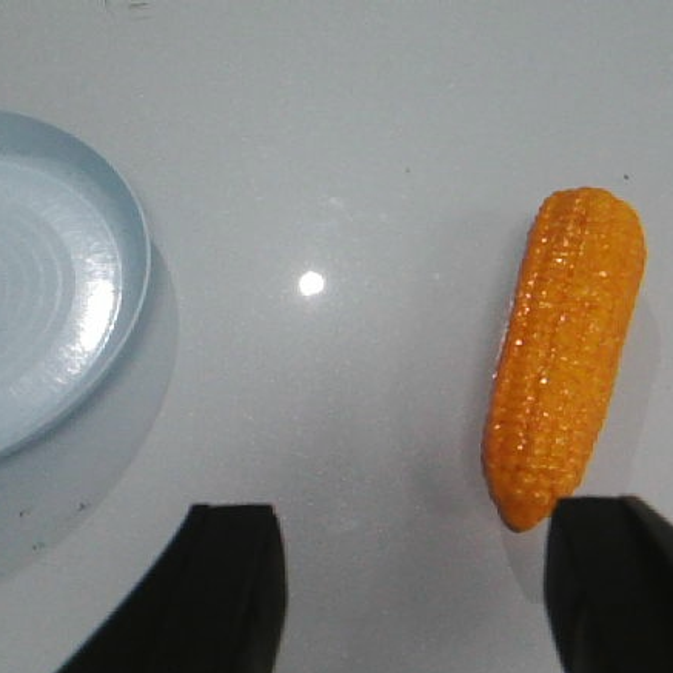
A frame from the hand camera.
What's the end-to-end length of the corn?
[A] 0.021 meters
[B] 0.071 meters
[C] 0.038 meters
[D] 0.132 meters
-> [D]
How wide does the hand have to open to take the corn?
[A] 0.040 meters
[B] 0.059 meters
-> [A]
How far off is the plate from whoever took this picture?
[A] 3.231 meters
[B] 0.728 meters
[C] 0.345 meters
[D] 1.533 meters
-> [C]
